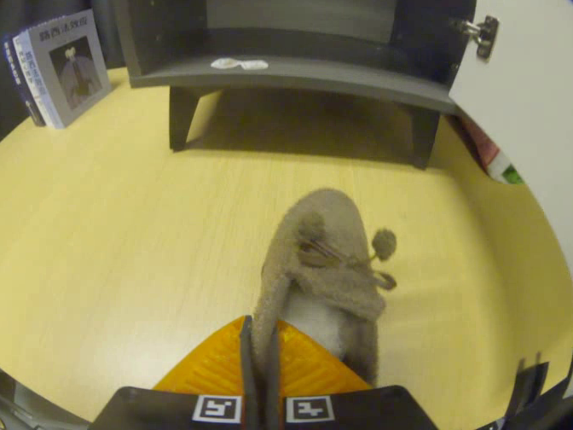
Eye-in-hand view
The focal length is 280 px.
From the camera, how far is the wooden floor at [95, 239]? (Unit: centimeters) Reply in plain English. Answer NOT_FOUND if you can't see it.
Answer:
The camera's distance to the wooden floor at [95, 239] comes out to 25.2cm.
Give me the range from the camera to pixel [43, 258]. (Unit: centimeters) Reply in plain English.
Answer:
The distance from the camera to pixel [43, 258] is 22.5cm.
Give me the range from the camera to pixel [299, 182]. (Unit: centimeters) Reply in plain English.
Answer:
In camera coordinates, pixel [299, 182] has a depth of 33.3cm.
Find the shoe cabinet. Give the pixel, then the depth in centimeters. Answer NOT_FOUND if you can't see it.
Answer:
[300, 72], 24.4cm
